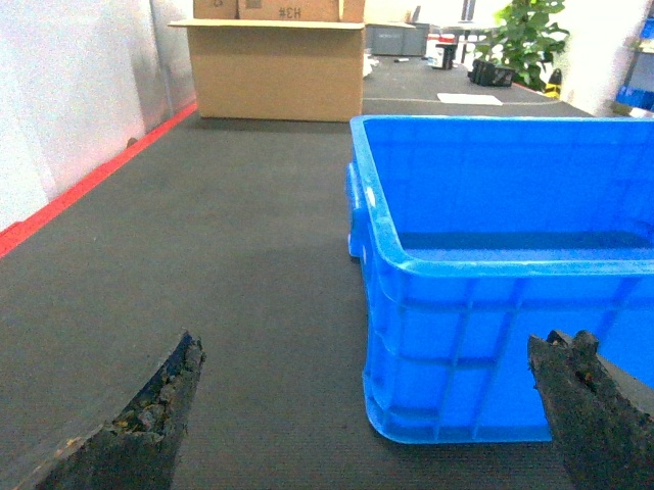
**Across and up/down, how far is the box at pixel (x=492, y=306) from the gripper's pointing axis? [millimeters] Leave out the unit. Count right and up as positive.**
[86, -85]

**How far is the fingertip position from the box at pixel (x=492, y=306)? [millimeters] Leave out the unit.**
174

